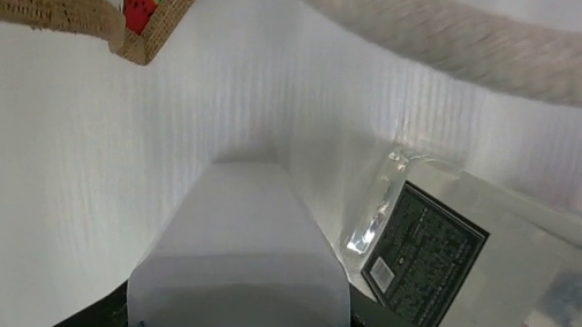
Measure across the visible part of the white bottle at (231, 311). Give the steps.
True size ~ 4.7 cm
Endpoints: (129, 308), (350, 315)
Apparent size = sqrt((350 - 129)**2 + (315 - 308)**2) = 221 px
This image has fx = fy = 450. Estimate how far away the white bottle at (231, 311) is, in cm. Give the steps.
Depth = focal length * true size / apparent size = 450 * 4.7 / 221 = 9.6 cm
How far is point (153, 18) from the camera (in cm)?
21.2
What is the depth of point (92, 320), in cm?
9.4
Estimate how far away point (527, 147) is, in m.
0.242
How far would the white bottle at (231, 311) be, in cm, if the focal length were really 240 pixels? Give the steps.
Depth = focal length * true size / apparent size = 240 * 4.7 / 221 = 5.1 cm
